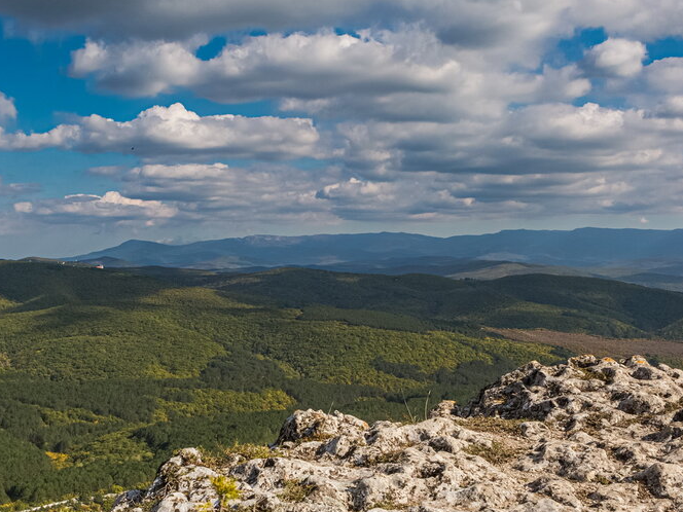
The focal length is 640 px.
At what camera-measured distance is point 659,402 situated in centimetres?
2287

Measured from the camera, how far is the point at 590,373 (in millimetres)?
26734

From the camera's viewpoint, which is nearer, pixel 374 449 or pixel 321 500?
pixel 321 500

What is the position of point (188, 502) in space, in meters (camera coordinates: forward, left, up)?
(13.15, 3.23, -5.22)

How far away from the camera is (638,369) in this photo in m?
27.0

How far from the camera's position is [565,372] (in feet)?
86.7

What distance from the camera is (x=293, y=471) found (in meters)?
15.9

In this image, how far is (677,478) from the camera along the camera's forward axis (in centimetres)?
1604

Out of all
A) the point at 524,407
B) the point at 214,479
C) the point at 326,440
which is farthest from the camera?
the point at 524,407

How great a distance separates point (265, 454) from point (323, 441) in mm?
2751

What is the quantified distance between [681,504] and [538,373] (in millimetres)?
11828

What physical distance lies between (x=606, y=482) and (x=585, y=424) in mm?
5323

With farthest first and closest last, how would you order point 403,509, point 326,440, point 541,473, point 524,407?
1. point 524,407
2. point 326,440
3. point 541,473
4. point 403,509

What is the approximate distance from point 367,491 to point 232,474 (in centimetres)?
358

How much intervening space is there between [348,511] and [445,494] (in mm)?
2578

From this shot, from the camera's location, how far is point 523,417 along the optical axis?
2350cm

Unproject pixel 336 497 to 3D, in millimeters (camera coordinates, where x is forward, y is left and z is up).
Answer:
(14749, 135, -5632)

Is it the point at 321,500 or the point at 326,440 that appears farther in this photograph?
the point at 326,440

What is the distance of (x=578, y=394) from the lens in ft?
78.6

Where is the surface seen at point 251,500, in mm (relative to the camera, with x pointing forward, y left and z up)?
(14047, 2032, -5486)

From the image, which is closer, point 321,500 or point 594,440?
point 321,500

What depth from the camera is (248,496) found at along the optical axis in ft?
47.1

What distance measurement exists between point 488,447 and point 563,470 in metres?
2.31
